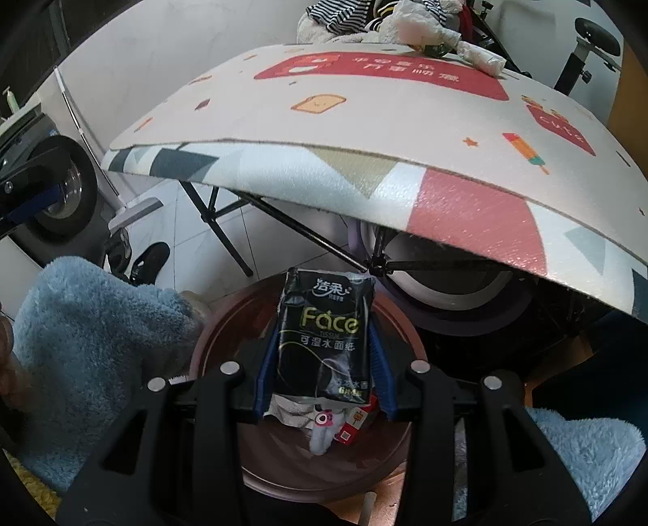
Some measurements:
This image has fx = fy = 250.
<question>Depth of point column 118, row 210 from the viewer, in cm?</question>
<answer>Approximately 104.0 cm</answer>
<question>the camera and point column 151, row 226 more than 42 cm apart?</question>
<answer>Yes</answer>
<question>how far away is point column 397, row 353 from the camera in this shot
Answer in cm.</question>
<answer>Approximately 8.6 cm</answer>
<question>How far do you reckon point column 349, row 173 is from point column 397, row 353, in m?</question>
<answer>Approximately 0.105 m</answer>
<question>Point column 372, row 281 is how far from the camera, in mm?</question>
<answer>Approximately 117 mm</answer>
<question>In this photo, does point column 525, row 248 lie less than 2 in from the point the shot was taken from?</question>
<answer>No</answer>
